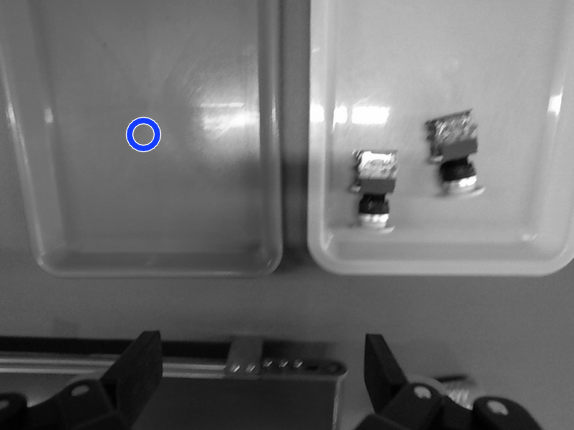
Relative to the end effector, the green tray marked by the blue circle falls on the left.
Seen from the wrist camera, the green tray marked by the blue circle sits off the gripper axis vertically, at 0.12 meters up.
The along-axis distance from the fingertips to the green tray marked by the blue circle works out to 0.20 meters.
